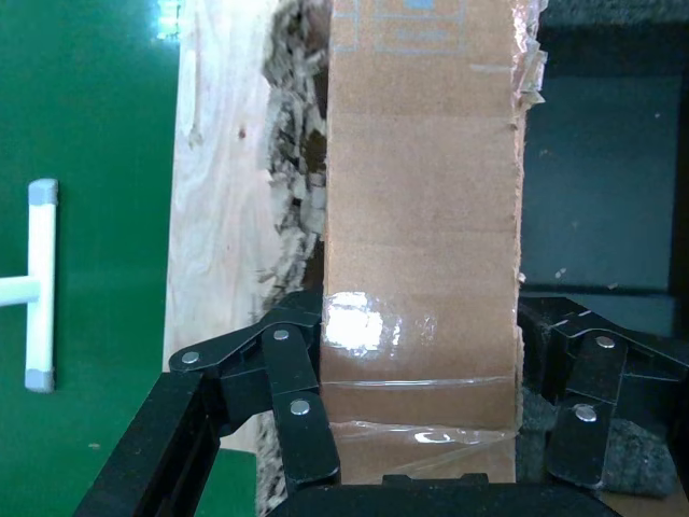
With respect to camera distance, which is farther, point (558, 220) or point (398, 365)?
point (558, 220)

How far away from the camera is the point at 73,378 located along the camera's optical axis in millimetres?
468

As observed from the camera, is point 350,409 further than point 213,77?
No

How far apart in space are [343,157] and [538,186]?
0.307 meters

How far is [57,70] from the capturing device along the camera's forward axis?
425 millimetres

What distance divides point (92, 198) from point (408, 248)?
1.302ft

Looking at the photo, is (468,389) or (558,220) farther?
(558,220)

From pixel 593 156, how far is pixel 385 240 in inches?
12.64

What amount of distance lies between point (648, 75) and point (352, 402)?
0.373 m

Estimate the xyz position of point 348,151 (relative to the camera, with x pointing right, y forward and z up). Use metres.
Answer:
(0.001, 0.126, 0.029)

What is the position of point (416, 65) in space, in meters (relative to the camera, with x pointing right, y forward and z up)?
(0.019, 0.124, 0.052)

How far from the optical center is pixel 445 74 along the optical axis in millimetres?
123

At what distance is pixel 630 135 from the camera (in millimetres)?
360

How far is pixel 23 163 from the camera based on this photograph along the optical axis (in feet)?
1.468

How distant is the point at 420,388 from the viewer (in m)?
0.125

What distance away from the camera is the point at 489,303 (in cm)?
12.3

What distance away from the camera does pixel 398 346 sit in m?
0.126

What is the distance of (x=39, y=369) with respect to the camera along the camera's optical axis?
0.467 meters

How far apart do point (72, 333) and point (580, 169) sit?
0.483m

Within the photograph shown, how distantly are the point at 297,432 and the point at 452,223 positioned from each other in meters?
0.066

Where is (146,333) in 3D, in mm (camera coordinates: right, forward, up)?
(-180, 441, -69)
